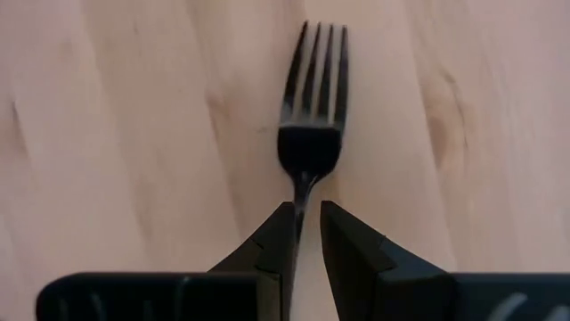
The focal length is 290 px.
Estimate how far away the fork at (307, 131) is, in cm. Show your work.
Actual size ≈ 2.3 cm
Edge pixels: (279, 127), (341, 136)
Apparent size = √((341 − 279)² + (136 − 127)²) = 63 px
Depth = focal length × actual size / apparent size = 290 × 2.3 / 63 = 10.6 cm
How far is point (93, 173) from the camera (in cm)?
13.6
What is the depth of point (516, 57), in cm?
11.8
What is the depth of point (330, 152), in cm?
10.9
